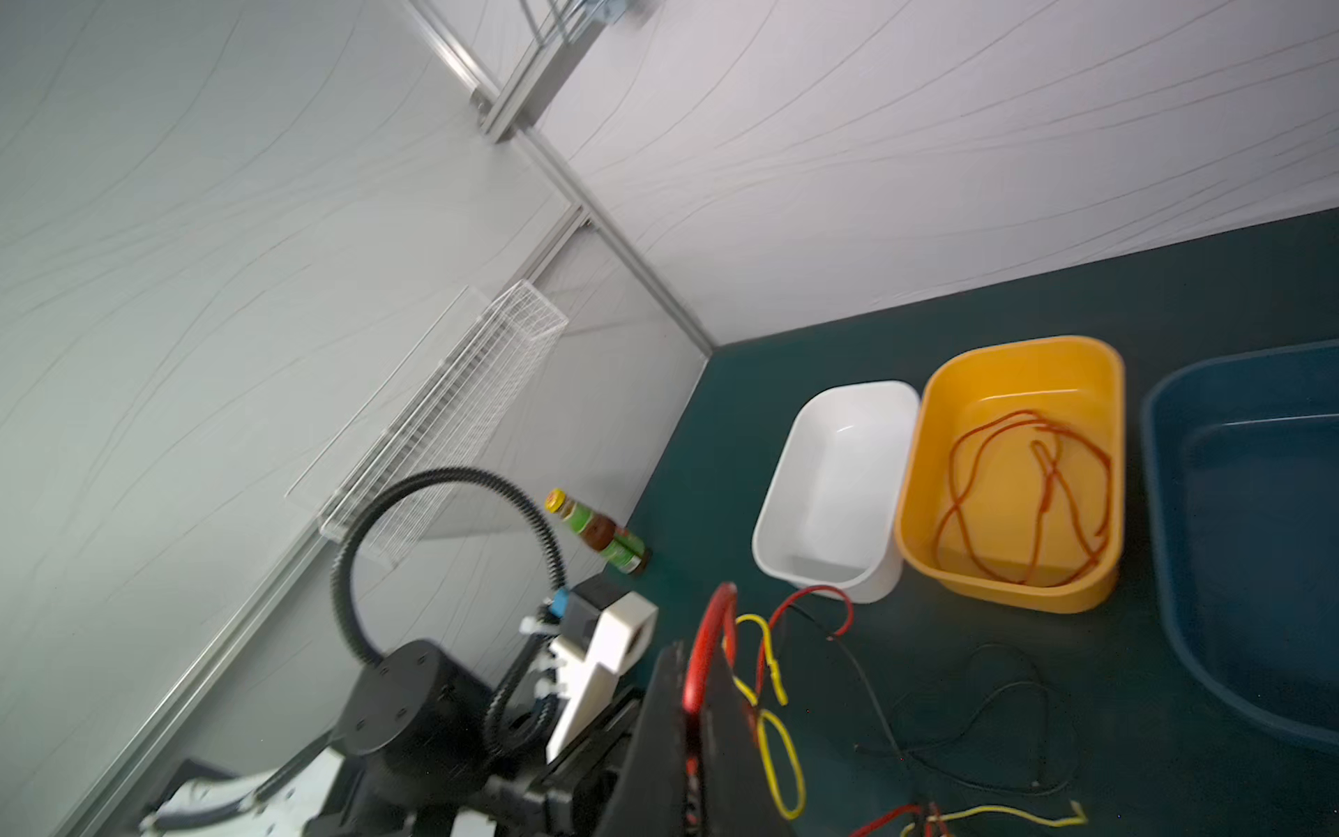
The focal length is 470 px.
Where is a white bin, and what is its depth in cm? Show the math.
Position in the image: (825, 538)
Endpoints: (824, 583), (844, 386)
Span in the image = sqrt((844 - 824)**2 + (583 - 386)**2) = 198 px
Real span ~ 23.1 cm
Depth = focal length * real span / span in the image = 470 * 23.1 / 198 = 54.8 cm
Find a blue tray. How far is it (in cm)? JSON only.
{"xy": [1238, 416], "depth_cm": 37.1}
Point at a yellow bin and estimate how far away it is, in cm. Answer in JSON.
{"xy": [1057, 376], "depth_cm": 47.7}
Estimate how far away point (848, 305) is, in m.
0.810
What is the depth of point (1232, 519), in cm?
34.4
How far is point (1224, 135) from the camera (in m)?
0.440
